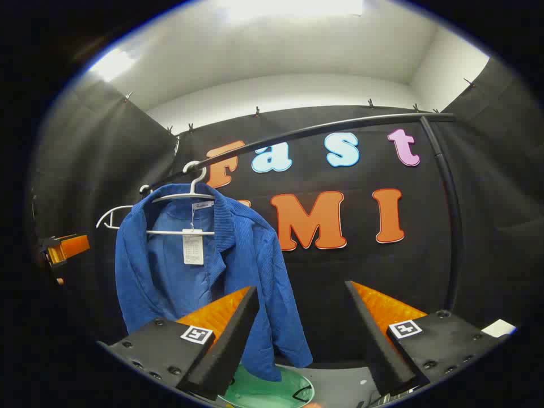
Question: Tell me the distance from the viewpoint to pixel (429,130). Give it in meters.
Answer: About 0.164 meters.

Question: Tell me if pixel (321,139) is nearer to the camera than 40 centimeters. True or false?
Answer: False.

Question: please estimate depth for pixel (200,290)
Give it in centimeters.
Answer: About 38.3 centimeters.

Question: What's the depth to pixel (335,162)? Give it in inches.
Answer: About 36.7 inches.

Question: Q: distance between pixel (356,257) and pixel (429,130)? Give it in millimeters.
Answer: About 783 millimeters.

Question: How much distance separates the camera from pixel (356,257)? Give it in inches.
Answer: About 31.1 inches.

